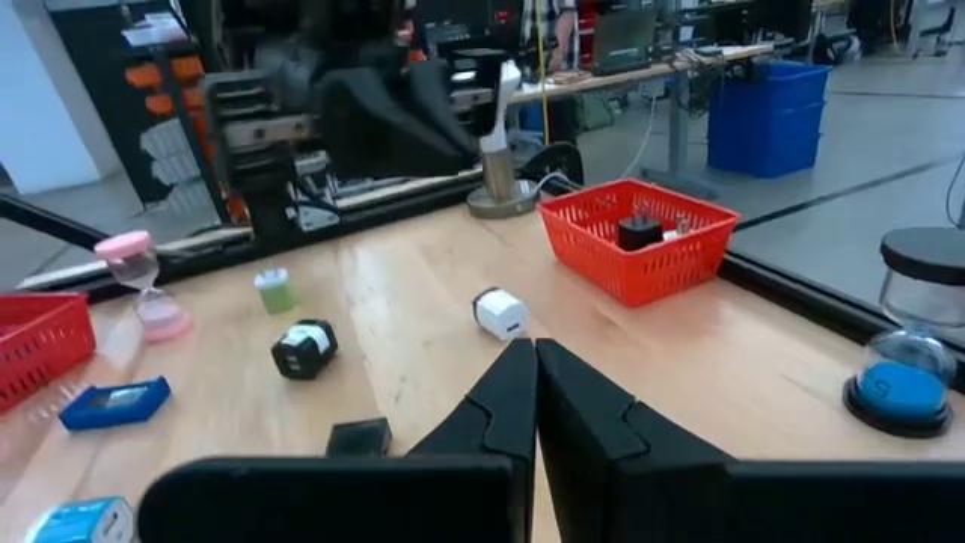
the white charger @ (501, 314) length: 1.8 inches.
true width of the white charger @ (501, 314): 1.2 inches.
depth of the white charger @ (501, 314): 14.6 inches.
